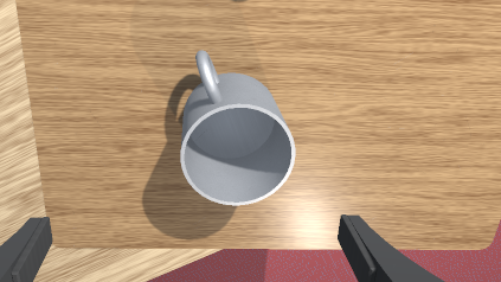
Q: How far do I shift left or right to line up with the mug (inches)? Tell me briefly.
A: Looks like 1.4 in right.
Q: If we only count the gripper's forward direction, how far is the mug from the fingertips (inches)? Tell me briefly.
A: Estimated 10.0 in.
